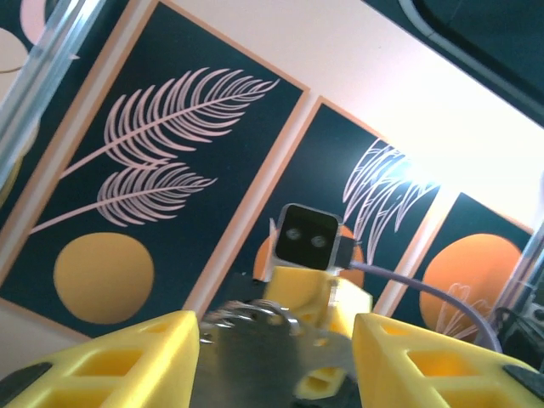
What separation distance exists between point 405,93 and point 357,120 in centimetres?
11.5

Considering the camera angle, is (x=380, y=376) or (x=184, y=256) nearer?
(x=380, y=376)

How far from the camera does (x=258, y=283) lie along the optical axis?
8.44 inches

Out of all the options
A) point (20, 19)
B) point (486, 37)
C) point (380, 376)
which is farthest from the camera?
point (486, 37)

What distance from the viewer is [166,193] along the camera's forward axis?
0.63m

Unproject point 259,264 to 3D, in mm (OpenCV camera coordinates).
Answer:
(-21, 116, 663)

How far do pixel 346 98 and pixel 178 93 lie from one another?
31.9cm

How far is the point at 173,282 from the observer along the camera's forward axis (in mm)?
644

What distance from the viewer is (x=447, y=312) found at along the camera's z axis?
723 millimetres

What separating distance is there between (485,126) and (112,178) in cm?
75.6

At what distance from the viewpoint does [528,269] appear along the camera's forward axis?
71.0 cm

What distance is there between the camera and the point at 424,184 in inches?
27.26

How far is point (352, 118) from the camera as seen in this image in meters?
0.66

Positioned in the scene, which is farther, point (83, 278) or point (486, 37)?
point (486, 37)

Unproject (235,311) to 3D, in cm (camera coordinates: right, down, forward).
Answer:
(-1.5, 4.6, 14.5)

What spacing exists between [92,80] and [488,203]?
82.5 cm

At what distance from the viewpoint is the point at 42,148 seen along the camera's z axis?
1.952 ft
